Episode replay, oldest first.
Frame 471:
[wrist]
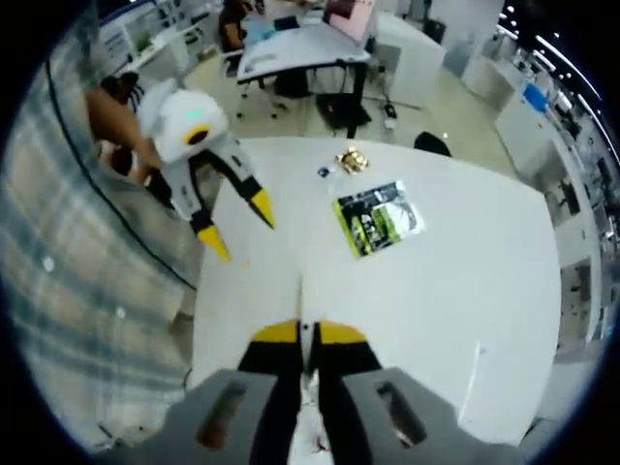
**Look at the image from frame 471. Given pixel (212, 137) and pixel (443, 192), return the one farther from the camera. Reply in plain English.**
It's pixel (443, 192).

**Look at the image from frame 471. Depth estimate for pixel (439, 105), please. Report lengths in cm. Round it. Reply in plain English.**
The depth is 158cm.

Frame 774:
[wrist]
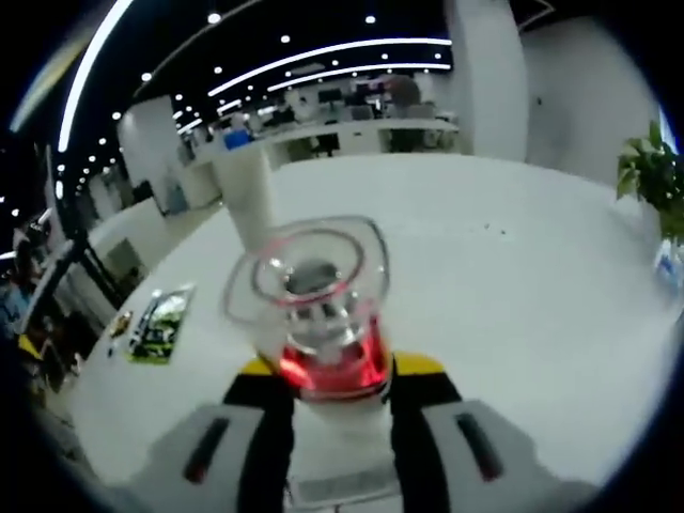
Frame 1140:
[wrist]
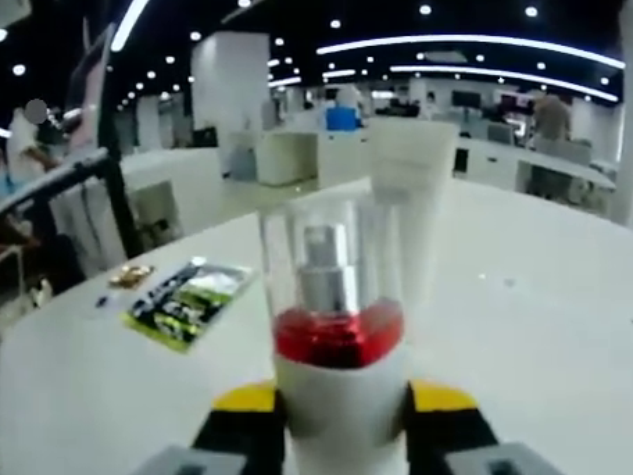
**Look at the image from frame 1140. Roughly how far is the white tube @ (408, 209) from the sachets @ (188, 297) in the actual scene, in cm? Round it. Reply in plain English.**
It comes to 28cm.

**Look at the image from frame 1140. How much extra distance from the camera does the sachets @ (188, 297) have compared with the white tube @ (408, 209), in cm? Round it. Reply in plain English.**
Depth difference is 16cm.

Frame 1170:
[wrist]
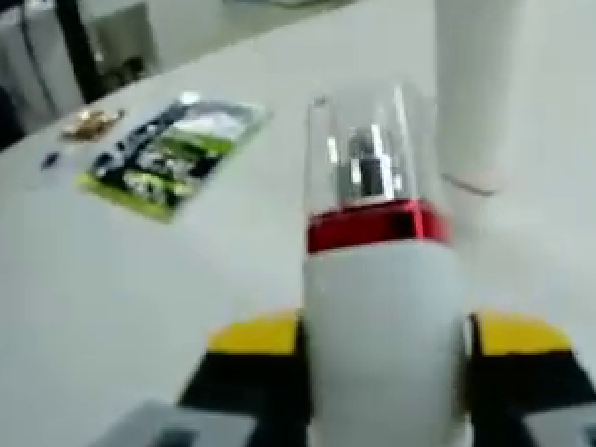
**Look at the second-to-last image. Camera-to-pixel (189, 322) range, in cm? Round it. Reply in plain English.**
Roughly 28cm from the viewpoint.

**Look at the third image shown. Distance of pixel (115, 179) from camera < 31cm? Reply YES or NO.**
NO

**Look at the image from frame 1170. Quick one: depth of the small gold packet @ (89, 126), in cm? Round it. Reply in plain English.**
39cm from the camera.

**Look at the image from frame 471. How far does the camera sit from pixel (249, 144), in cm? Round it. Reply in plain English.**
43cm or so.

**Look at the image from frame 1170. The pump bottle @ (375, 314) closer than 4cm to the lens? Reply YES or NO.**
NO

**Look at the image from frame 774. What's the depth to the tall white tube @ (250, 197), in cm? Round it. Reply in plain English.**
It's about 15cm away.

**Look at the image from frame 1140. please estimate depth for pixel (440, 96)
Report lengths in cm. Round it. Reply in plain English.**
Roughly 493cm from the viewpoint.

